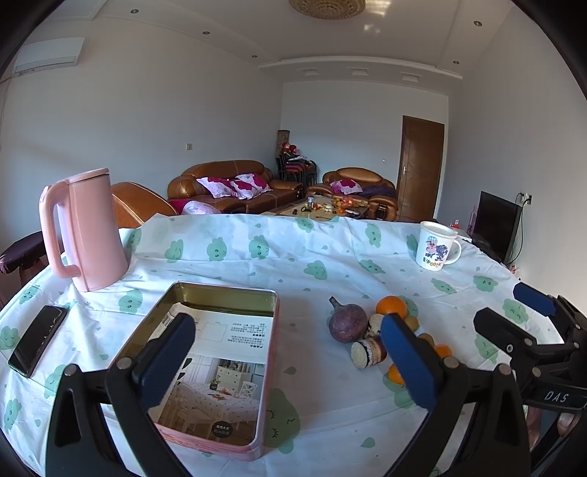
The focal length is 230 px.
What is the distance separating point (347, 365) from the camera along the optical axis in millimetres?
230

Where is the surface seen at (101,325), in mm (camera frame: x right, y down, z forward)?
(-273, 109, 230)

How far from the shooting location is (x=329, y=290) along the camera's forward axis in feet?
1.233

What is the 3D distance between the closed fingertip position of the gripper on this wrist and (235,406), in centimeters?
13.3

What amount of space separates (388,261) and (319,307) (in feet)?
0.823

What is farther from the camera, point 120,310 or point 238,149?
point 238,149

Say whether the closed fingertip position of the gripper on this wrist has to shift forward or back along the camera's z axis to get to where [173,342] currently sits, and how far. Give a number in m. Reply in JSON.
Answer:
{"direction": "back", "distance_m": 0.050}

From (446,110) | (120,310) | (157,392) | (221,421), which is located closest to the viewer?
(157,392)

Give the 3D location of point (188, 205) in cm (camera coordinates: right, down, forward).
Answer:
(-70.2, -32.5, 146.2)

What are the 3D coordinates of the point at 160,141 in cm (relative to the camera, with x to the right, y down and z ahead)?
(-153.5, -133.6, 217.2)

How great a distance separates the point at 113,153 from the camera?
1.665 m

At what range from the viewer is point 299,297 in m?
0.353

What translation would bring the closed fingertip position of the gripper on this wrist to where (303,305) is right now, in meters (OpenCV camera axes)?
(0.026, 0.047, 0.204)

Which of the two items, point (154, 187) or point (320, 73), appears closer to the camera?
point (154, 187)

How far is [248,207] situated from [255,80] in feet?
9.198

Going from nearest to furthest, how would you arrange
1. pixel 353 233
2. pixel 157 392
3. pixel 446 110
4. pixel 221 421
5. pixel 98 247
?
pixel 157 392, pixel 221 421, pixel 98 247, pixel 353 233, pixel 446 110

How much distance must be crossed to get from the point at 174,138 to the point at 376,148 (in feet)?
11.785

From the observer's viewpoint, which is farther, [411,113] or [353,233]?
[411,113]

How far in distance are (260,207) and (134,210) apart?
1781 millimetres

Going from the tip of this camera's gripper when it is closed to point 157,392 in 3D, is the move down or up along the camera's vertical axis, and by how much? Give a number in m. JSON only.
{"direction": "down", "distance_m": 0.019}

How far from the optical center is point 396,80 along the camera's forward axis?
2.970 metres

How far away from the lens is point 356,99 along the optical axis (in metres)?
3.621

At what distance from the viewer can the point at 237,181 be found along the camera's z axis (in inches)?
112.54

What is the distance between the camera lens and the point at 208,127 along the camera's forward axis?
2.782m

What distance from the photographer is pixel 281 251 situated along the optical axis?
1.609 ft

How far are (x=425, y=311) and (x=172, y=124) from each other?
10.099 feet

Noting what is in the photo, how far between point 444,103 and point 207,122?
173.38 inches
